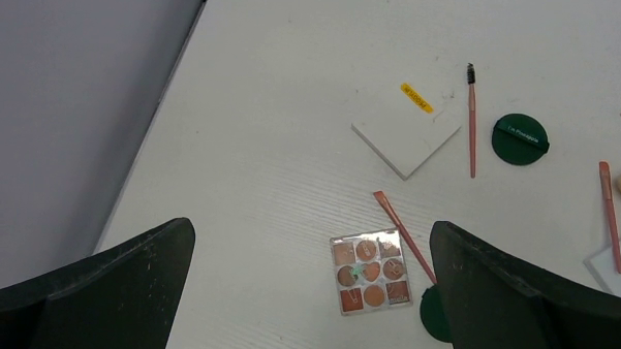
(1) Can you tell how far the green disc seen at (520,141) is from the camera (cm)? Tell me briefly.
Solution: Looks like 38.0 cm.
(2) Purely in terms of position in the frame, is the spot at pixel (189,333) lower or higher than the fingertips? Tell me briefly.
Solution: In the frame, the spot at pixel (189,333) appears lower than the fingertips.
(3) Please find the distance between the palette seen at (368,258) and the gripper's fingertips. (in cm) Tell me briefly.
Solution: Roughly 23.0 cm.
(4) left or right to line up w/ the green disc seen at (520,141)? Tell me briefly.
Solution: Right, judging by the image.
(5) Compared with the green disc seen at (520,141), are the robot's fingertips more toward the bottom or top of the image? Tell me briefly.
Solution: The robot's fingertips are closer to the bottom edge than the green disc seen at (520,141).
